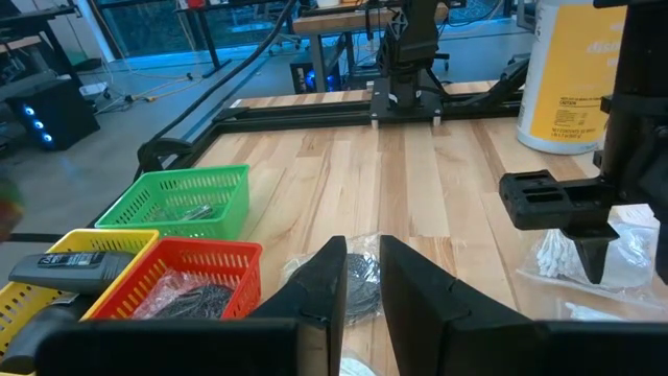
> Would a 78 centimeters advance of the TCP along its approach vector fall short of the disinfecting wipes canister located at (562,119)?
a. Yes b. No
b.
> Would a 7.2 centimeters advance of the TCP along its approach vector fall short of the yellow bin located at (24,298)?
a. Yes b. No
a.
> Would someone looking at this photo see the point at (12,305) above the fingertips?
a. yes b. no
b.
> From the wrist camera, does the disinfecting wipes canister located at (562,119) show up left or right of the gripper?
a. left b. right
b.
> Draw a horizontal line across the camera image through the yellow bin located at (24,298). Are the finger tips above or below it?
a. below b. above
b.
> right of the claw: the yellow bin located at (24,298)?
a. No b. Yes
a.
